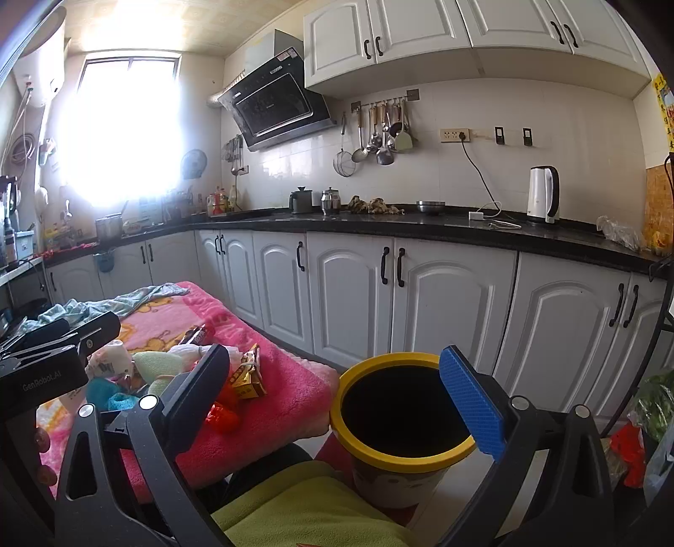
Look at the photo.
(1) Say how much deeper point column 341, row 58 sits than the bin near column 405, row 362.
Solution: 18.3in
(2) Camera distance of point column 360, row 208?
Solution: 51.5in
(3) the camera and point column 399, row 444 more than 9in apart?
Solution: yes
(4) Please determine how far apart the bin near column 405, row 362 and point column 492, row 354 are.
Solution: 16.0in
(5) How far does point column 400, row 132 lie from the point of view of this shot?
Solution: 44.7in
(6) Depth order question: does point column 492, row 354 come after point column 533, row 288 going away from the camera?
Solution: yes
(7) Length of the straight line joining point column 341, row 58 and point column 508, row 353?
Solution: 57.6in
